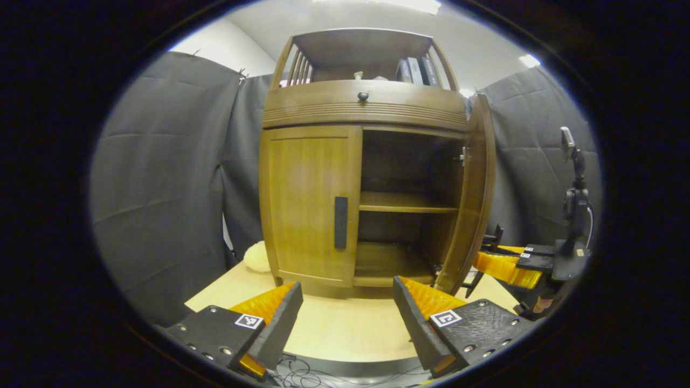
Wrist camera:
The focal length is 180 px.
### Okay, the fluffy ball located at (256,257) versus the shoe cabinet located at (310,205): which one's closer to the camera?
shoe cabinet

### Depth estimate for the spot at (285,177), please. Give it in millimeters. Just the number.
443

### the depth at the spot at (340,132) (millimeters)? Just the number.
408

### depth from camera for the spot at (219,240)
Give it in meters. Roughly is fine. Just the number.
0.89

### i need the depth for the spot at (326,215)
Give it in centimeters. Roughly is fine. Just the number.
45

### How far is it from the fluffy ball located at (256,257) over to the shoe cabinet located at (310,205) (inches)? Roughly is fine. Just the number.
17

